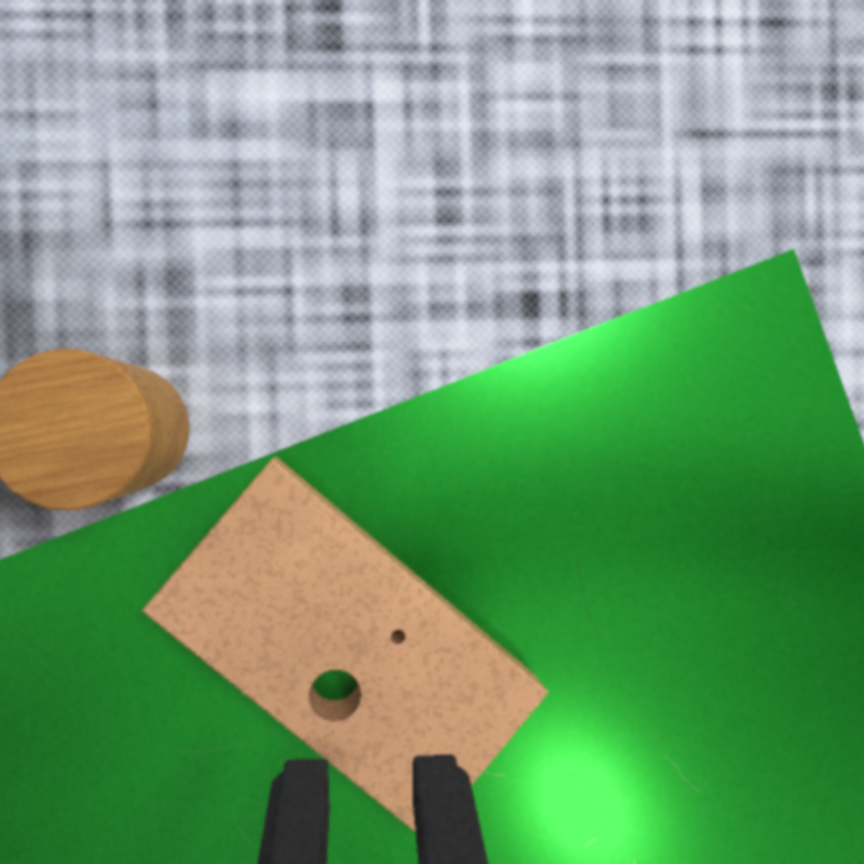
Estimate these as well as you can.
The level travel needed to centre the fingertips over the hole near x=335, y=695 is 1.0 centimetres.
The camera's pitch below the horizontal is 81 deg.
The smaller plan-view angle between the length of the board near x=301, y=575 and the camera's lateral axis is 41 deg.
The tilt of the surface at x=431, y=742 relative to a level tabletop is 0 deg.
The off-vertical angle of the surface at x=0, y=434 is 90 deg.
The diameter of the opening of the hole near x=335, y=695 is 1.5 centimetres.
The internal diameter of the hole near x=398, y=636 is 0.4 centimetres.
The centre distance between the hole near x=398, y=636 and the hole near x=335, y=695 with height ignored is 2.4 centimetres.
